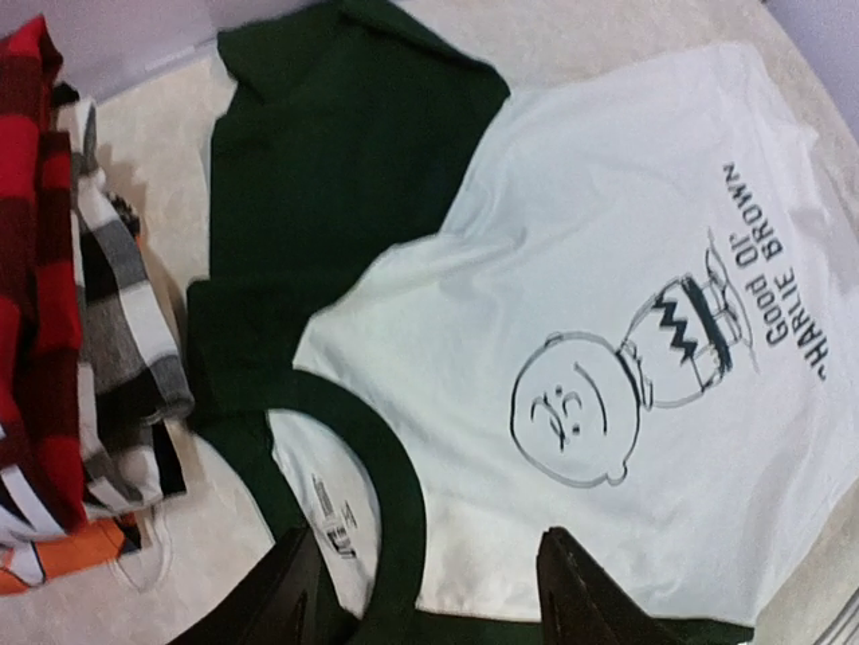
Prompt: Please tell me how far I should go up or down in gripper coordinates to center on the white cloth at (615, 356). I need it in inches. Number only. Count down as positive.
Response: 2.1

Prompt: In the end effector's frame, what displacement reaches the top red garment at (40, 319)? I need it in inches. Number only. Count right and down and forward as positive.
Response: [-5.6, -1.3, 2.1]

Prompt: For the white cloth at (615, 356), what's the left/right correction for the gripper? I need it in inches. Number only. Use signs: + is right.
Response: 4.8

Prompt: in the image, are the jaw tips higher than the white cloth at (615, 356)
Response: no

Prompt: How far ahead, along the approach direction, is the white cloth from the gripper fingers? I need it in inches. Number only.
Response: 7.1

